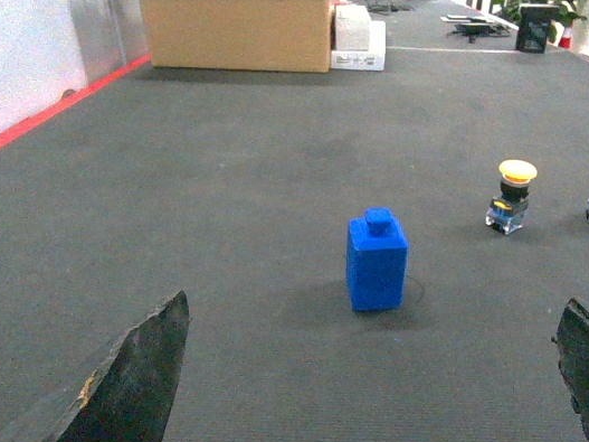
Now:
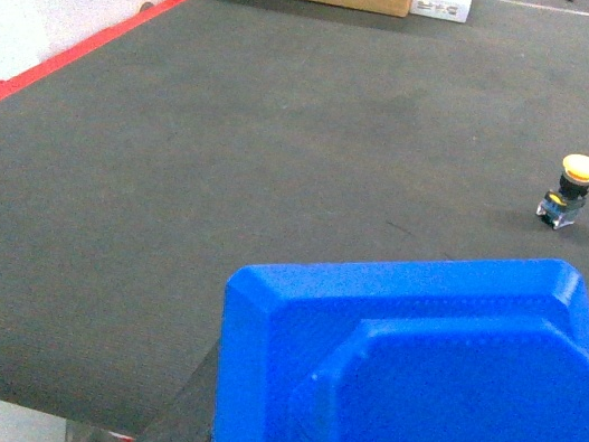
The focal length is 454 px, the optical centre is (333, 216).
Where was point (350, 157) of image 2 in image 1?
[295, 201]
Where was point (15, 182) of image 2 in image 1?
out of view
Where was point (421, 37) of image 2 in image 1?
[345, 87]
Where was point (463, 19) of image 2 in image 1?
[380, 67]
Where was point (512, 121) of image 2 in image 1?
[444, 147]
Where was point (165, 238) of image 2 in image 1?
[111, 312]
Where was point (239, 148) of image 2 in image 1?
[181, 210]
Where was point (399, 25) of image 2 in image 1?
[323, 79]
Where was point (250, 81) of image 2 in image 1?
[184, 147]
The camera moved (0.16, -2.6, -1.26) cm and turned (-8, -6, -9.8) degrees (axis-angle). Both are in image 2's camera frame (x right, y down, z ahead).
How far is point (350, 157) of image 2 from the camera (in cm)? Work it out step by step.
Same point in image 1: (295, 201)
Lens distortion: small
With the camera's turn undone = (295, 201) rotated by (8, 6, 9.8) degrees = (351, 135)
Parallax in y = 135 - 157 = -22 px
Pixels from centre = 135 - 216 = -81 px
Depth = (focal length · move down - pixels from centre · move ahead) / parallax = (454 · (-2.6) - (-81) · (-1.26)) / (-22) = (-1180.4 - 102.06) / (-22) = -1282.46 / (-22) = 58.3 cm
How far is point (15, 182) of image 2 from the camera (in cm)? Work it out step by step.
Same point in image 1: out of view, so can't triangulate
Depth ≈ 49.3 cm
